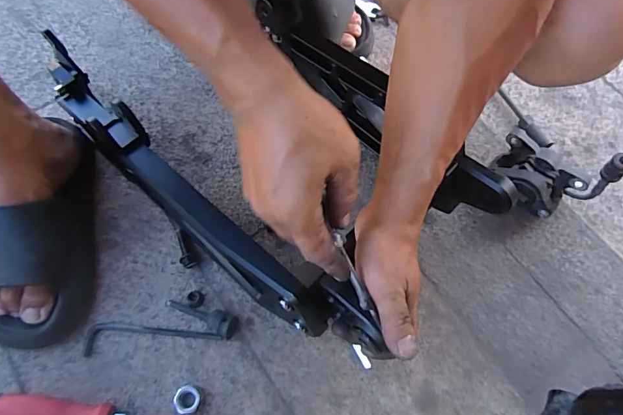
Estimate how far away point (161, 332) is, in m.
0.435
